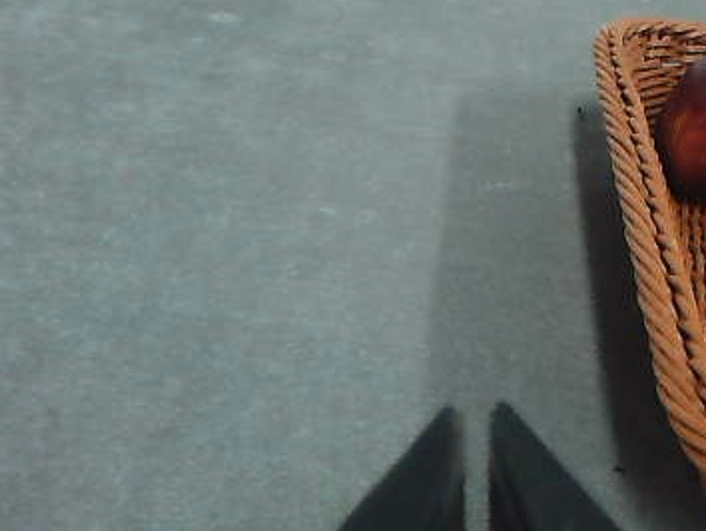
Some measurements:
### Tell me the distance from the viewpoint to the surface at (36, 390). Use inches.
11.4

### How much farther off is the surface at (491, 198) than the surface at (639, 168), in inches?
3.6

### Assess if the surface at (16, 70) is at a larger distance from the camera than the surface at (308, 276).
Yes.

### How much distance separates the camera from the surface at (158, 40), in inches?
19.8

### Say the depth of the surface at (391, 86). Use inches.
18.8

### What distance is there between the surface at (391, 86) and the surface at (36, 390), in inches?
10.1

